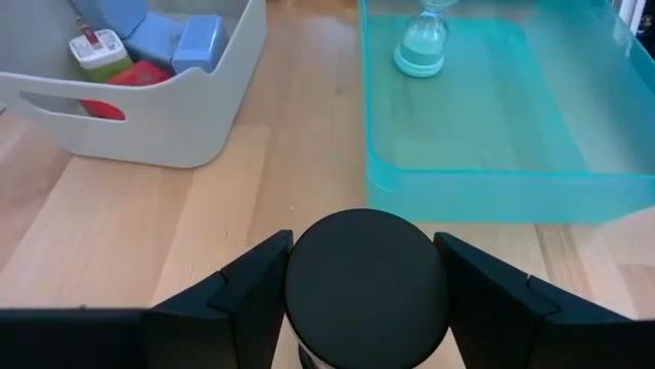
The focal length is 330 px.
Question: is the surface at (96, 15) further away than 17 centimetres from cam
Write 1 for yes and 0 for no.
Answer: 1

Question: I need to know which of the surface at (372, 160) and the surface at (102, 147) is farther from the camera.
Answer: the surface at (102, 147)

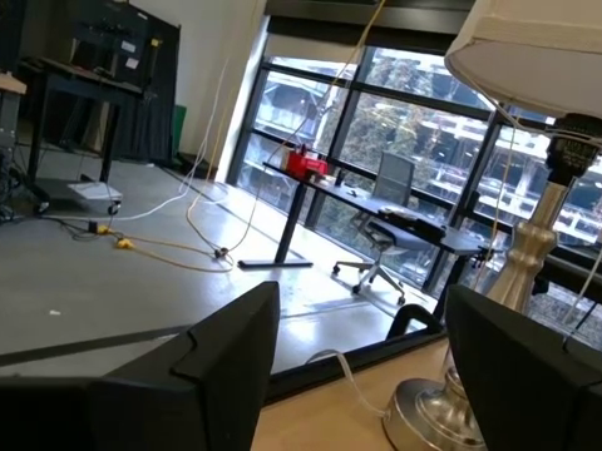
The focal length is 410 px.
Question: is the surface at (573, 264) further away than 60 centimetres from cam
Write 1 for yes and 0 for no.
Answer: 1

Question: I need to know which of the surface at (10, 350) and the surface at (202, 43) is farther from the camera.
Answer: the surface at (202, 43)

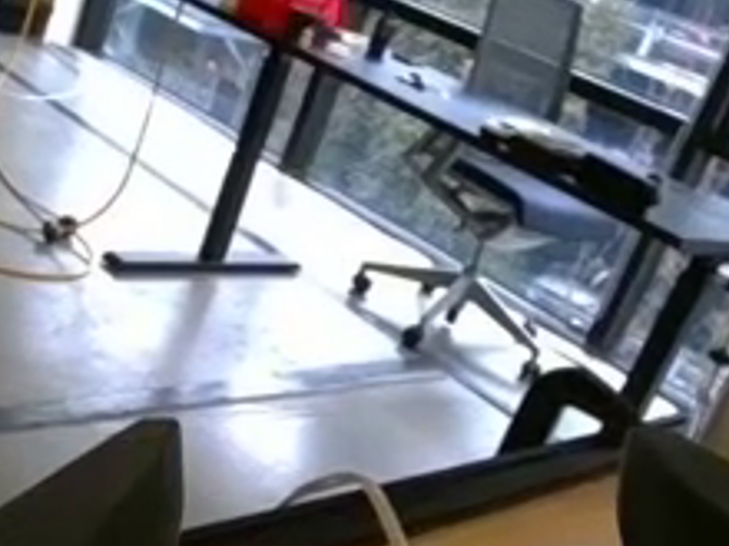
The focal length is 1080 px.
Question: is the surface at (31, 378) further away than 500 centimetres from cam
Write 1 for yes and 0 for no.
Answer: 0

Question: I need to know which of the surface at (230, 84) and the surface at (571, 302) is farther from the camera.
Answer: the surface at (230, 84)

